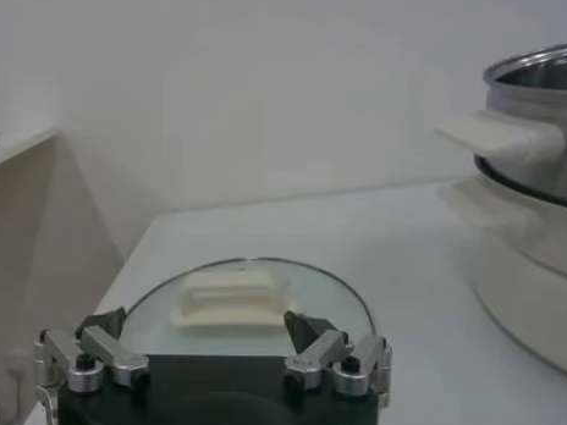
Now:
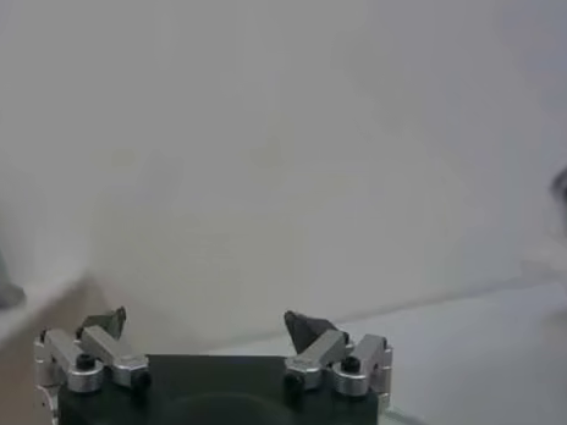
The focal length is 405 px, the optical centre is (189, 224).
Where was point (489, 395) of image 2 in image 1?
[396, 261]
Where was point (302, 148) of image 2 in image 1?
[285, 21]
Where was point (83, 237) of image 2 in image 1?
[55, 92]
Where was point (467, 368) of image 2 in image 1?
[386, 241]
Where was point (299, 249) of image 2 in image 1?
[266, 127]
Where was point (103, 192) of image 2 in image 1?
[77, 45]
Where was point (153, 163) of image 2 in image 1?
[131, 18]
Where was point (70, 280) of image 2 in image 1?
[41, 133]
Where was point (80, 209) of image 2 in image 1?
[52, 61]
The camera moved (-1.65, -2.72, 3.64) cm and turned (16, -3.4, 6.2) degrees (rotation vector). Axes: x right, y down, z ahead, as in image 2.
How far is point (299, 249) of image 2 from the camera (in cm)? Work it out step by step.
Same point in image 1: (266, 127)
Lens distortion: small
Without the rotation = (266, 127) rotated by (-16, 3.4, -6.2) degrees = (284, 232)
Parallax in y = 232 - 249 = -17 px
Pixels from centre = 232 - 224 = 8 px
Depth = (focal length * move down - pixels from centre * move ahead) / parallax = (405 * (-2.72) - 8 * 3.64) / (-17) = (-1101.6 - 29.12) / (-17) = -1130.72 / (-17) = 66.5 cm
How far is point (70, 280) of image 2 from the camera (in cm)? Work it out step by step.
Same point in image 1: (41, 133)
Lens distortion: small
Without the rotation = (41, 133) rotated by (-16, 3.4, -6.2) degrees = (68, 263)
Parallax in y = 263 - 280 = -17 px
Pixels from centre = 263 - 224 = 39 px
Depth = (focal length * move down - pixels from centre * move ahead) / parallax = (405 * (-2.72) - 39 * 3.64) / (-17) = (-1101.6 - 141.96) / (-17) = -1243.56 / (-17) = 73.2 cm
